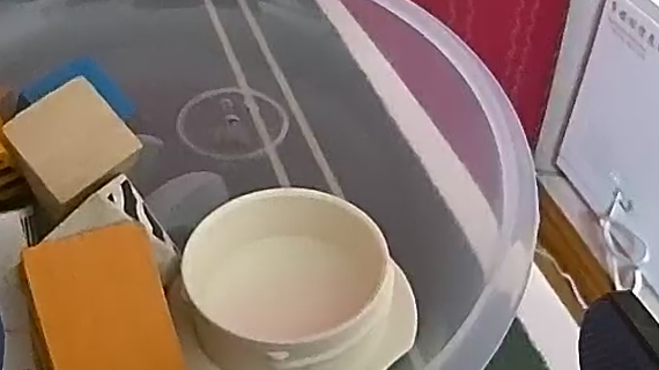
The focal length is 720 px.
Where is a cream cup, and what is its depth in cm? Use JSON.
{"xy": [288, 273], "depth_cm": 16.9}
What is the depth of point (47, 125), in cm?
18.8
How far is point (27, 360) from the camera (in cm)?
16.4
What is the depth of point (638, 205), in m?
0.82
